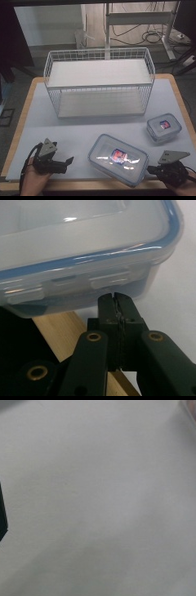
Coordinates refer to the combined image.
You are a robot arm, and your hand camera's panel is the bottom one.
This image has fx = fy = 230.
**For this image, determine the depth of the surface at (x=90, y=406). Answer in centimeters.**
19.9 cm

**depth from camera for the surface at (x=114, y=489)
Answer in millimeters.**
156 mm

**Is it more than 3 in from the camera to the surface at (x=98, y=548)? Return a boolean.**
True

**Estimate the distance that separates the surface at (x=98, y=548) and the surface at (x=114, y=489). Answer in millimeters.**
44 mm

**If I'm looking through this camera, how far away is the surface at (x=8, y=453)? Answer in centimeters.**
16.7 cm

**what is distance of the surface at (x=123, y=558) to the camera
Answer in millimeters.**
132 mm

